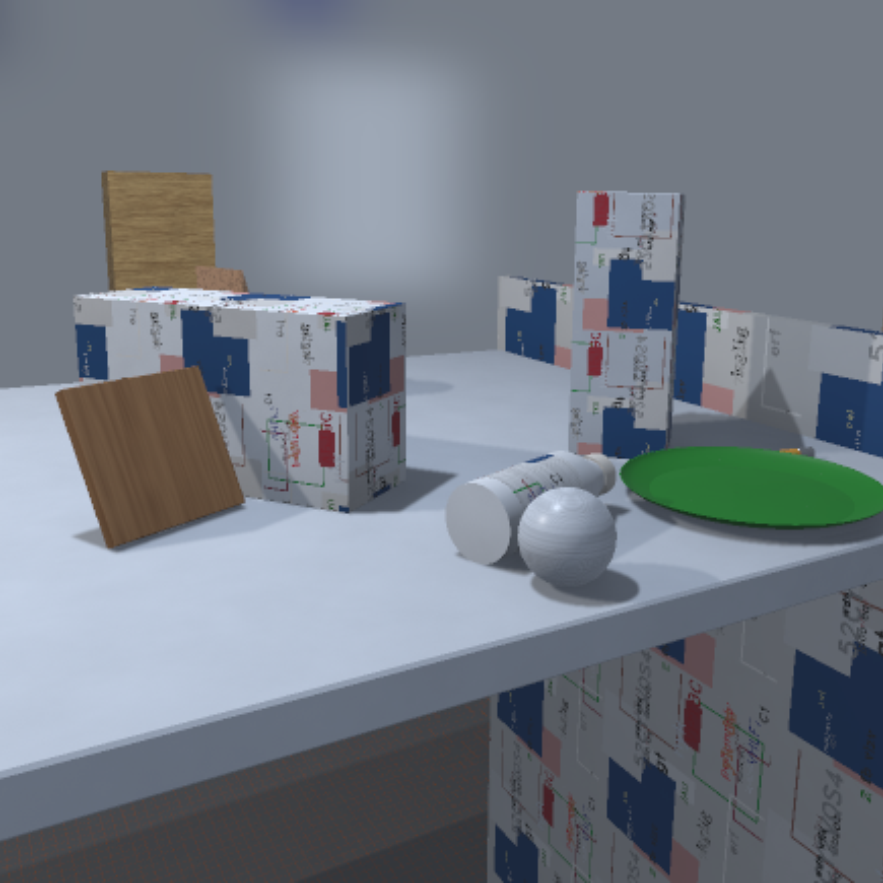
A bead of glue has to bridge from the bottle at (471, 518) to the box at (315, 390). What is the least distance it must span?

roughly 99 mm

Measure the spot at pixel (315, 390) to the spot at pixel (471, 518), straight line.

roughly 155 mm

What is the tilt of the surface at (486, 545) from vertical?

roughly 0 deg

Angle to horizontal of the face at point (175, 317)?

roughly 90 deg

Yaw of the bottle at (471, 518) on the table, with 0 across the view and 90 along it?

roughly 49 deg

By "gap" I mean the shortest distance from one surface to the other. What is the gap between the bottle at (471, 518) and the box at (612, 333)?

roughly 128 mm

